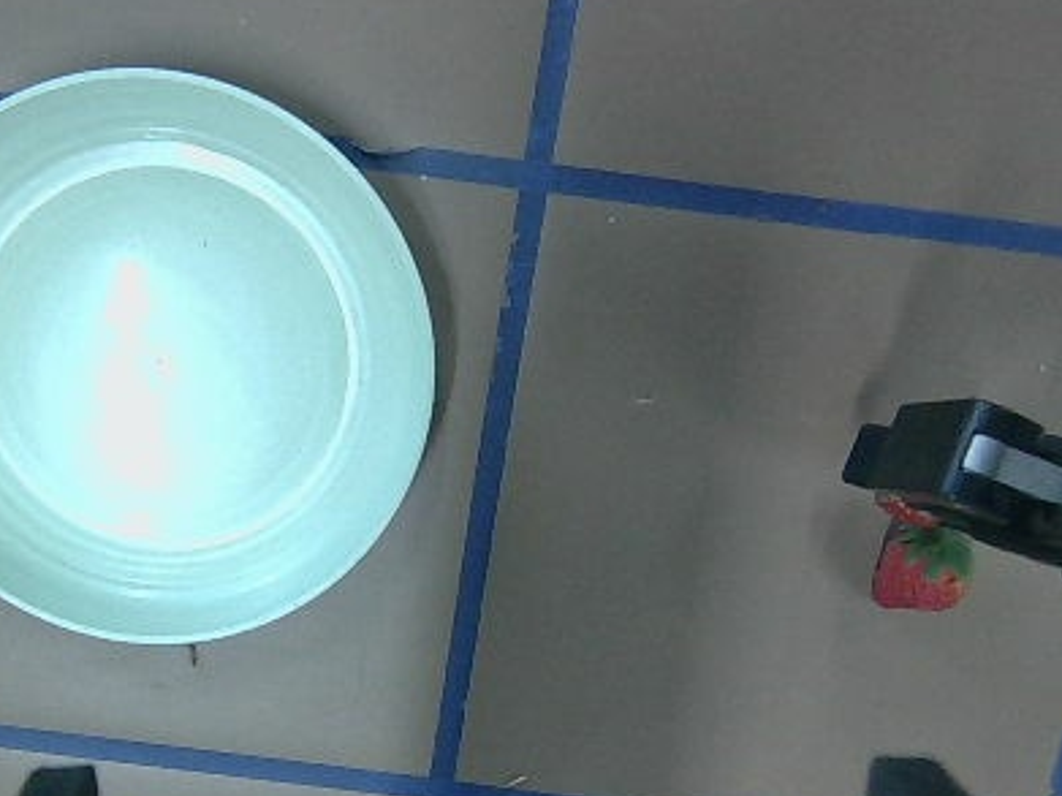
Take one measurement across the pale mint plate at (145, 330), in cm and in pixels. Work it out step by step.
Physical span ≈ 19.5 cm
Edge pixels: (146, 71), (146, 642)
Span in pixels = 642 − 71 = 571 px
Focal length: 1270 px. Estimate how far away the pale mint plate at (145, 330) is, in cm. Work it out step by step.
Distance from the camera = focal length × physical span ÷ span in pixels = 1270 × 19.5 ÷ 571 = 43.4 cm
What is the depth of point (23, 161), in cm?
42.4
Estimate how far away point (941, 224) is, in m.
0.44
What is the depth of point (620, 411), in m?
0.46
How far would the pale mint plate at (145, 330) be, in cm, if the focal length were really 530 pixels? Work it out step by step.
Distance from the camera = focal length × physical span ÷ span in pixels = 530 × 19.5 ÷ 571 = 18.1 cm
